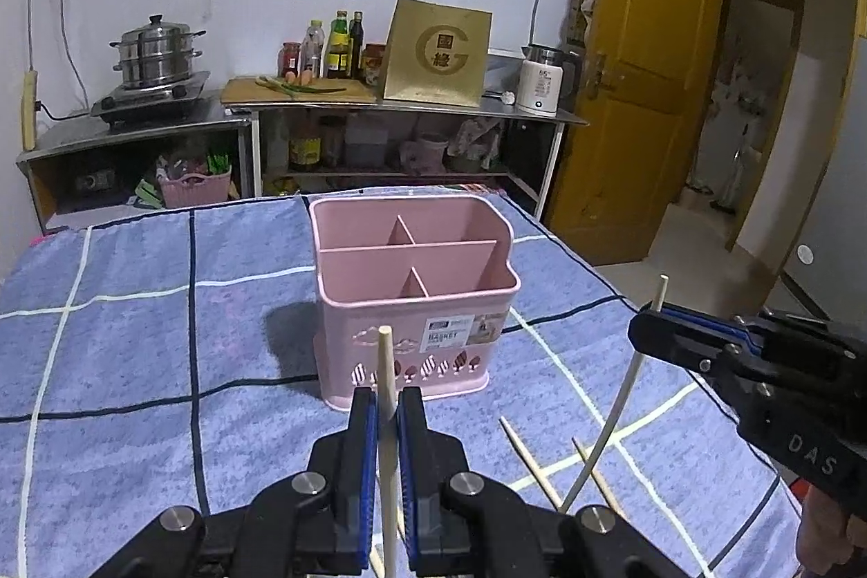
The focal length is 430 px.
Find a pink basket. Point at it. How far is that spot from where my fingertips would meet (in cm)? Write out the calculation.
Where the fingertips would meet: at (389, 400), depth ≈ 13.1 cm
Pink basket: at (423, 265), depth ≈ 32.6 cm
Forward = object depth - fingertip depth = 32.6 - 13.1 = 19.5 cm
Right of the fingertips ≈ 2.6 cm
Down from the fingertips ≈ -5.3 cm
Straight-line distance = √(forward² + right² + down²) = √(19.5² + 2.6² + (-5.3)²) = 20.4 cm
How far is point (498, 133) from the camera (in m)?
1.640
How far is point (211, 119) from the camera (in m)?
1.008
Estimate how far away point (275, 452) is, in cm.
29.4
